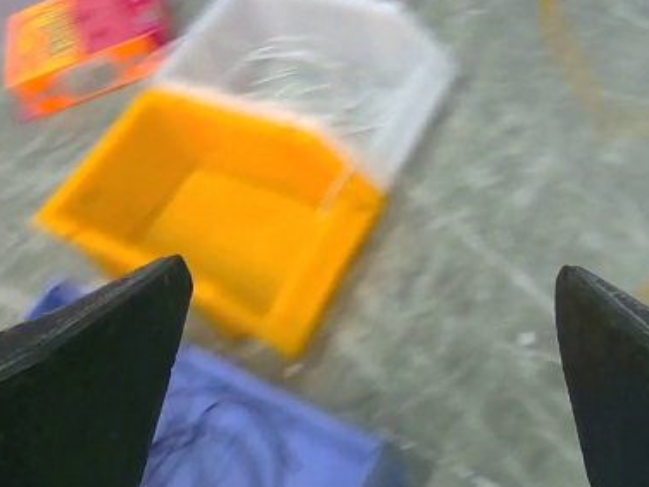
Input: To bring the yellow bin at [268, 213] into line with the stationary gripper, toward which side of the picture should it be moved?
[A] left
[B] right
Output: B
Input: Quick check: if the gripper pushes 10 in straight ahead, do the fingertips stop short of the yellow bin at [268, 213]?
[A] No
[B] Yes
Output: A
